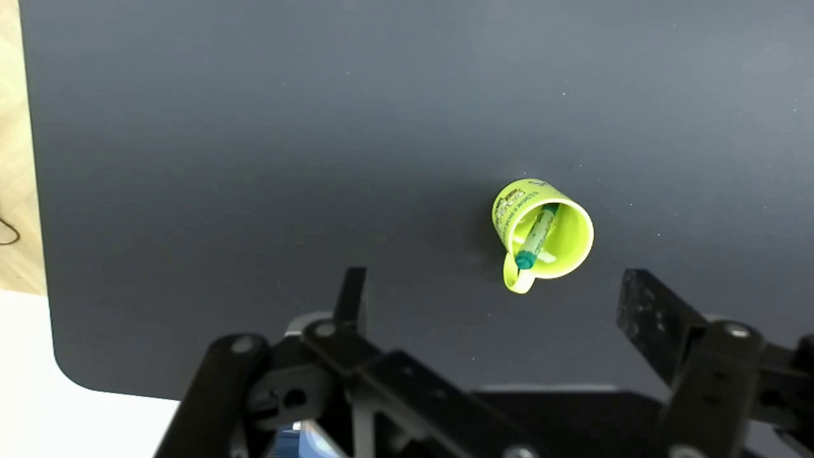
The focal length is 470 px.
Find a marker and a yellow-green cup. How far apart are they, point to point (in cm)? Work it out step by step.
Marker: at (532, 252), depth ≈ 46.7 cm
Yellow-green cup: at (526, 194), depth ≈ 49.0 cm
Offset in the image plane ≈ 5.9 cm
Depth offset = 49.0 - 46.7 = 2.3 cm
Distance = √(offset in the image plane² + depth offset²) = √(5.9² + 2.3²) = 6.3 cm
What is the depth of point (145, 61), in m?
0.497
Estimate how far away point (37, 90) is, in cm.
50.5
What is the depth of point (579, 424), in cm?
8.7
